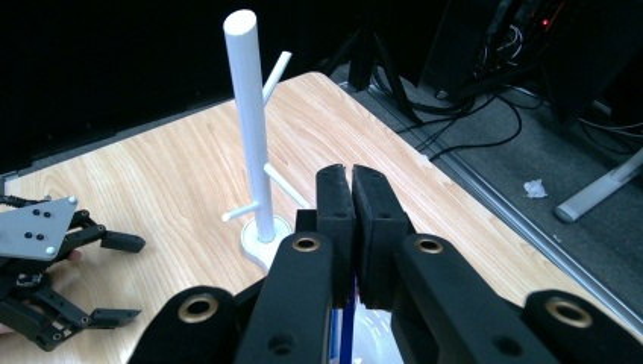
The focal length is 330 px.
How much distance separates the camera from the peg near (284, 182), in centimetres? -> Looks like 28.8 centimetres.
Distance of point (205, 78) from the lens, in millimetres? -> 1432 millimetres from the camera.
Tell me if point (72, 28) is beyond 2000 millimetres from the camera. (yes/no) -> No
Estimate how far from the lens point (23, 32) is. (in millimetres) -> It's roughly 1004 millimetres from the lens.
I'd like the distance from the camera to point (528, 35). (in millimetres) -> 1551 millimetres.
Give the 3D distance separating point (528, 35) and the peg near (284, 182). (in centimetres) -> Approximately 176.4 centimetres.
